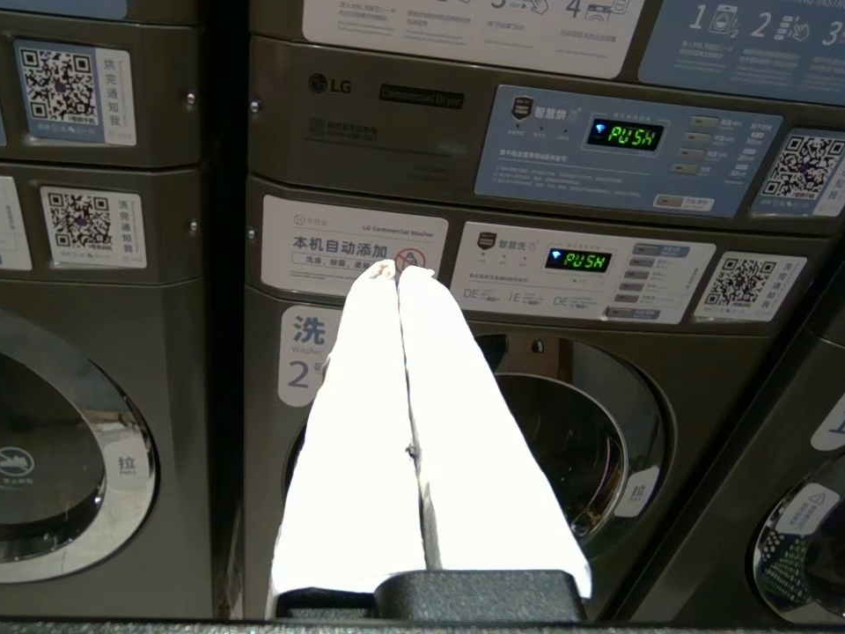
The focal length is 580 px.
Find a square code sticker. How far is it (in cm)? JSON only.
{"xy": [94, 218], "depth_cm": 60.2}
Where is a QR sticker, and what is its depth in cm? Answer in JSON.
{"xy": [811, 155], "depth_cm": 57.2}
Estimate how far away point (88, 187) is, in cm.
58.4
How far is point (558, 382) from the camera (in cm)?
73.9
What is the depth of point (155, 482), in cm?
82.8
